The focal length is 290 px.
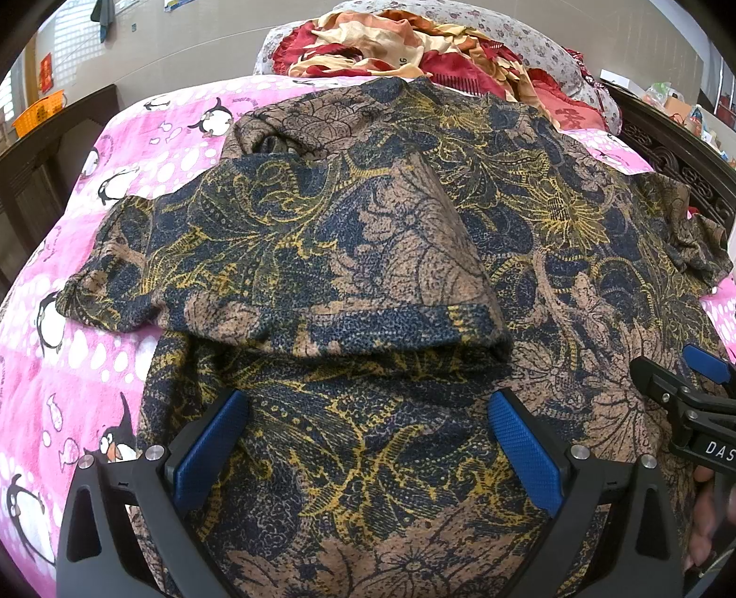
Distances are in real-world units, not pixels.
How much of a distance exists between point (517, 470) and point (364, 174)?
0.462 ft

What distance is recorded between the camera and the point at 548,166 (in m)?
0.19

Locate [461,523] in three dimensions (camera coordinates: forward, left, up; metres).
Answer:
(0.070, -0.031, -0.073)

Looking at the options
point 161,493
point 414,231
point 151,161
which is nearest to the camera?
point 161,493

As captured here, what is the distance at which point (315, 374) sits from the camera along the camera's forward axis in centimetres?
9.9

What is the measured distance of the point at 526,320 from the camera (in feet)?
0.40

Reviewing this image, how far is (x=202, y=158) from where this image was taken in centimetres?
17.8

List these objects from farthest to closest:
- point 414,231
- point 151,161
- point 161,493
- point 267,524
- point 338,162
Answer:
point 151,161
point 338,162
point 414,231
point 267,524
point 161,493

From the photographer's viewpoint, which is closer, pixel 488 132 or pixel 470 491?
pixel 470 491

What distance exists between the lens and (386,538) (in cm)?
6.7

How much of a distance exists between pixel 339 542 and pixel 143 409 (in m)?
0.08

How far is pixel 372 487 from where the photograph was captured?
0.08 m

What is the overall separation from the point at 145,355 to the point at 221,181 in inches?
3.96

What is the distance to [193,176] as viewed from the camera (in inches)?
6.76

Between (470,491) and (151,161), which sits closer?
(470,491)

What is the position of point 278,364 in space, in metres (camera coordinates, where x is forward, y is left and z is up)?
(0.101, 0.033, -0.024)

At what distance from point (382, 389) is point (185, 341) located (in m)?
0.08

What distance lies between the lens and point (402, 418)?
0.295 ft

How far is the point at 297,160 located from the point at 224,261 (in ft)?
0.28

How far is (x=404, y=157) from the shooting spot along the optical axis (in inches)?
5.07

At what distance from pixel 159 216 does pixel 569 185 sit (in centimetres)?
30.4

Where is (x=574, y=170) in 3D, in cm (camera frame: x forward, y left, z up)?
(20.4, -19.7, 12.5)
